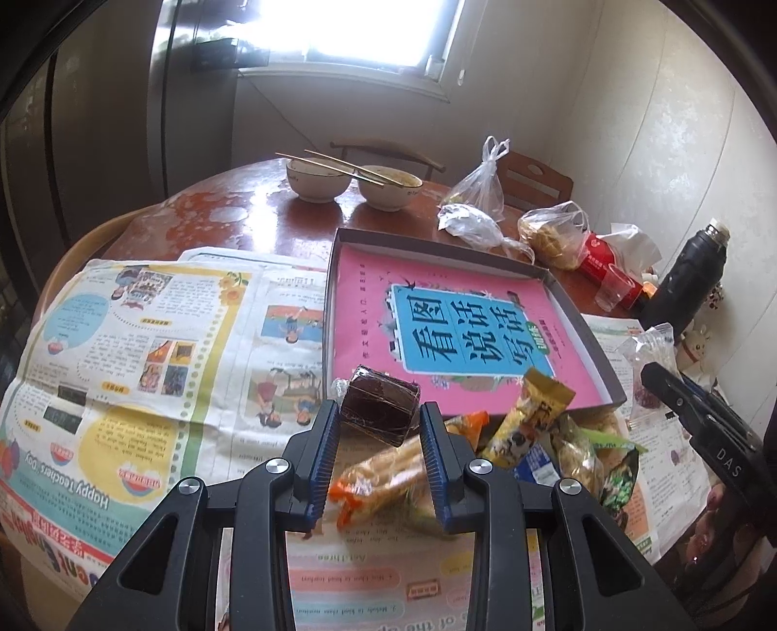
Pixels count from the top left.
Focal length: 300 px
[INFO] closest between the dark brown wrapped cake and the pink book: The dark brown wrapped cake
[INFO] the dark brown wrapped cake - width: 0.03 m
